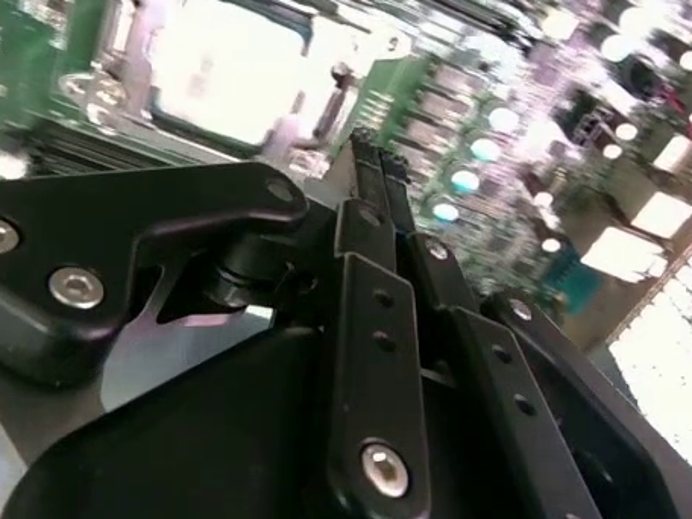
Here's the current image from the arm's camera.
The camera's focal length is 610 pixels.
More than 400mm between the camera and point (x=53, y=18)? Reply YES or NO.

NO

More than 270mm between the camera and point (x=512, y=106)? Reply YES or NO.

NO

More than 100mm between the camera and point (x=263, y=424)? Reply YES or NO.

NO

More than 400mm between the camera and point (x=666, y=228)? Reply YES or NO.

NO

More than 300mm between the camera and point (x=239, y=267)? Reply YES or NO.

NO

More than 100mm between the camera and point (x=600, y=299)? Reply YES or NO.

YES

